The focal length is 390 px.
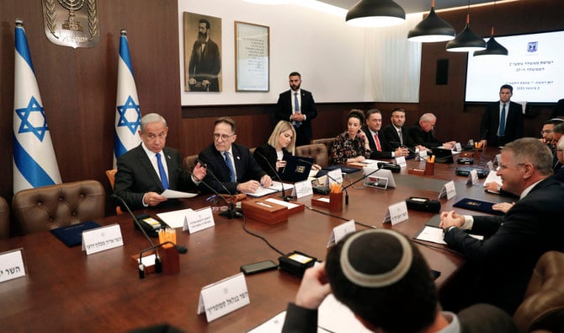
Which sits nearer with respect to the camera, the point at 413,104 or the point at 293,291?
the point at 293,291

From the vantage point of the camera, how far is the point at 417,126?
18.4 feet

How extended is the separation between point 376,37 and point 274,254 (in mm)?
7069

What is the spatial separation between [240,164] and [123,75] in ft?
4.93

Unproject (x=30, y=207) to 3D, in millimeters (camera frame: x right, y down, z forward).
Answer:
(-1414, 232, 2176)

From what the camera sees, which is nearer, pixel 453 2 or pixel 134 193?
pixel 134 193

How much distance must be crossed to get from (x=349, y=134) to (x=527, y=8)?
4294mm

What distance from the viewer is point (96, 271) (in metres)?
1.45

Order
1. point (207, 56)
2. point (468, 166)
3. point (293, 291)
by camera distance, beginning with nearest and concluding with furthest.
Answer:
point (293, 291)
point (468, 166)
point (207, 56)

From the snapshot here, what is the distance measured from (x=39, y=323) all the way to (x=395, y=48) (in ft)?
25.0

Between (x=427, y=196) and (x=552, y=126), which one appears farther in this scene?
(x=552, y=126)

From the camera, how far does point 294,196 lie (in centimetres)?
254

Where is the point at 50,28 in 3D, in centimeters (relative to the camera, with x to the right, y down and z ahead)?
(-196, -117, 328)

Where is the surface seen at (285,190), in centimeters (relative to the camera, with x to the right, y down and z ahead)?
(3, 17, 270)

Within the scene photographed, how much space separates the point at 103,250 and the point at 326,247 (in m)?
0.95

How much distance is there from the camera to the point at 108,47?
3646mm

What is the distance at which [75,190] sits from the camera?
2.36 m

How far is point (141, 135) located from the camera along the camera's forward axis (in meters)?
2.64

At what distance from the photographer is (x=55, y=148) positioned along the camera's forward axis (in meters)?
3.44

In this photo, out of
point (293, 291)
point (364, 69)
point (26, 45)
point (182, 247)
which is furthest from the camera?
point (364, 69)

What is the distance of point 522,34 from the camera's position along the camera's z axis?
6281 millimetres

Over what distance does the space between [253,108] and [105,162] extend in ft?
8.59

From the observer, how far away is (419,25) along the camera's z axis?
11.0 ft
